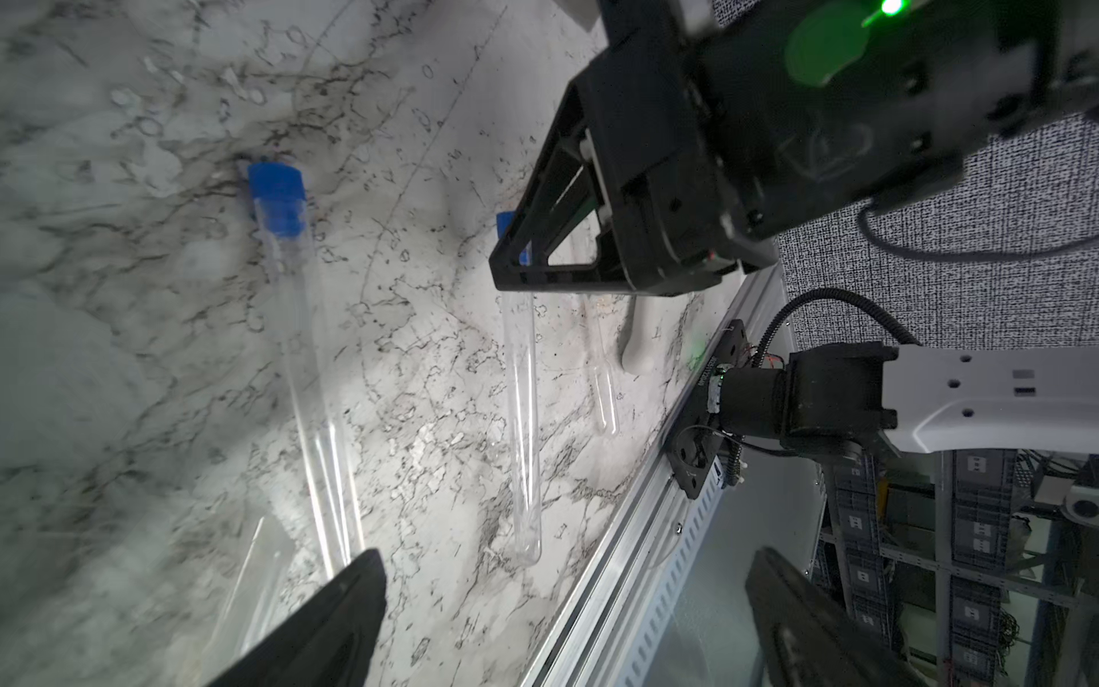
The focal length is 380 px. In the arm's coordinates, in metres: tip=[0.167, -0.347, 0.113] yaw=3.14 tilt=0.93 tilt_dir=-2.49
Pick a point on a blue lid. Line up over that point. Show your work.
Blue lid: at (276, 184)
Going straight down, the gripper lands at: (383, 486)
Gap right in the image ≈ -0.042 m
Gap up in the image ≈ 0.105 m
Image right, in the arm's axes = (cos(yaw), sin(yaw)) = (cos(3.14), sin(3.14)) = (-1.000, 0.002)
Image up, in the arm's axes = (-sin(yaw), cos(yaw)) = (-0.002, -1.000)
Move = gap right × image right + gap up × image up = -0.042 × (-1.000, 0.002) + 0.105 × (-0.002, -1.000) = (0.042, -0.105) m
New position = tip + move = (0.167, -0.347) + (0.042, -0.105) = (0.209, -0.452) m
Length of the move = √(0.042² + (-0.105)²) = 0.113 m
Already lined up (within 0.02 m)? 0.113 ≥ 0.02, so no
